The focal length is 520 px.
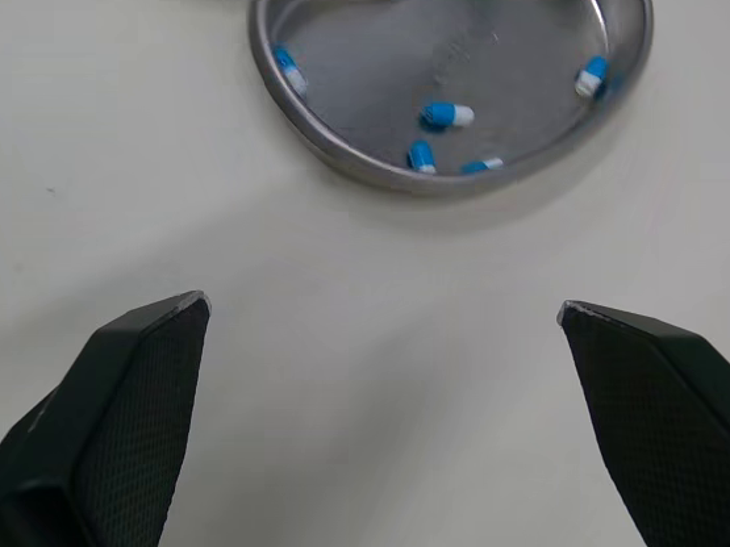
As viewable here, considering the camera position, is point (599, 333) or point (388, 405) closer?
point (599, 333)

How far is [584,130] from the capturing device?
0.636ft

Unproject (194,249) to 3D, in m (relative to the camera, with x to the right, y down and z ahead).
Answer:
(-0.056, -0.008, 0.164)

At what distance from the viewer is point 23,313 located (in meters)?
0.147

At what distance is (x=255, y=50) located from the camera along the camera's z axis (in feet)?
0.551

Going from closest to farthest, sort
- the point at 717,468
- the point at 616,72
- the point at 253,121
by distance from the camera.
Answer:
the point at 717,468
the point at 253,121
the point at 616,72

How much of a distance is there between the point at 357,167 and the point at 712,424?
133 millimetres

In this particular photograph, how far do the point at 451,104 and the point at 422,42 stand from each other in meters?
0.033

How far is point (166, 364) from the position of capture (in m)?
0.076

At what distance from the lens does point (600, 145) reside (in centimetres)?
22.1

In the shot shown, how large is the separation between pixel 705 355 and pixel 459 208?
0.129 meters

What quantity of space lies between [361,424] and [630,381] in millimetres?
94

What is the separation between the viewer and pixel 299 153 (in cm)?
18.3

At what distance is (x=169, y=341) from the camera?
7.8 centimetres

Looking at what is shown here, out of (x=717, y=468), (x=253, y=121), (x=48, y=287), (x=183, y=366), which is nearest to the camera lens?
(x=717, y=468)

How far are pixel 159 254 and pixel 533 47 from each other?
0.595ft

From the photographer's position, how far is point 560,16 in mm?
236

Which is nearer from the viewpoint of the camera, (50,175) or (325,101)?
(50,175)

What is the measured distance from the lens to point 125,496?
61 mm

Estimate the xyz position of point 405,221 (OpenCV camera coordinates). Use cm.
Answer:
(1.4, -1.9, 18.8)

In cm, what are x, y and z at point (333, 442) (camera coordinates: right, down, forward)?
(-1.0, 5.0, 15.2)

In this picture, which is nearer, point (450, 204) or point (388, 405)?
point (388, 405)

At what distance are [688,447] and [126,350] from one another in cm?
7.5
